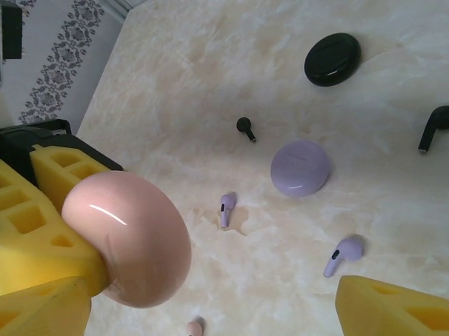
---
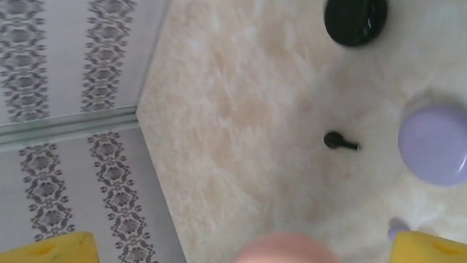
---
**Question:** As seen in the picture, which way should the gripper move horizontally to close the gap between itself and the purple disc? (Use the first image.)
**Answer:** right

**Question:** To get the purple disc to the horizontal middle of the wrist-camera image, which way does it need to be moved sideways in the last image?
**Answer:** left

